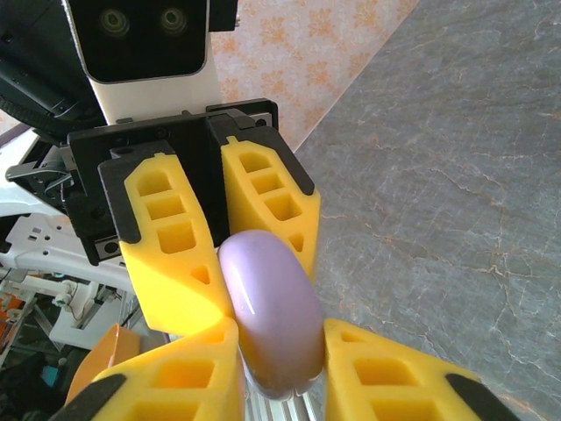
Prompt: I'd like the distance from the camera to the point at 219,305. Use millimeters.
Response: approximately 90 millimeters

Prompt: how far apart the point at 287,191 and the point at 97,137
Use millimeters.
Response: approximately 72 millimeters

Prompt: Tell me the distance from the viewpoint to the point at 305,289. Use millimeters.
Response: approximately 85 millimeters

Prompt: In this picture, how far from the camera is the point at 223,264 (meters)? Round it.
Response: approximately 0.10 meters

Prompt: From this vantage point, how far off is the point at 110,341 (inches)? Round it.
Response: approximately 31 inches

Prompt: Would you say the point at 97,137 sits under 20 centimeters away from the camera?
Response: yes

